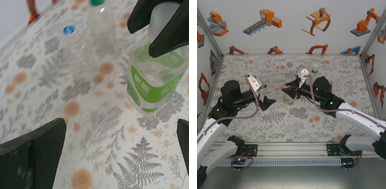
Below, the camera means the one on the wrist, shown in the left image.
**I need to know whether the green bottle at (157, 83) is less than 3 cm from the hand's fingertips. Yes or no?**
No.

